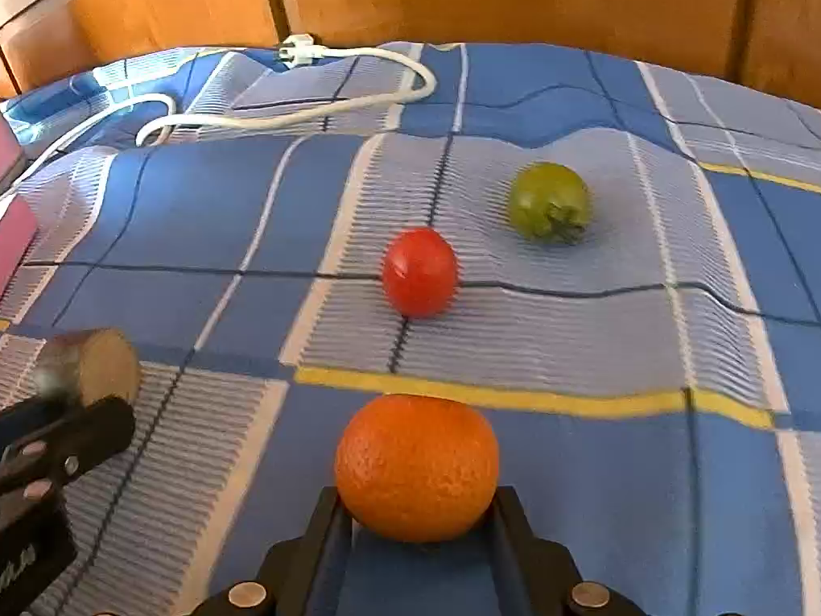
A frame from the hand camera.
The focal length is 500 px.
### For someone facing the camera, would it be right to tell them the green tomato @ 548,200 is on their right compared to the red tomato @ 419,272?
no

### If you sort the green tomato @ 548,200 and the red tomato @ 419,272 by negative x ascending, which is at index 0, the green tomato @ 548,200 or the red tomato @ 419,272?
the green tomato

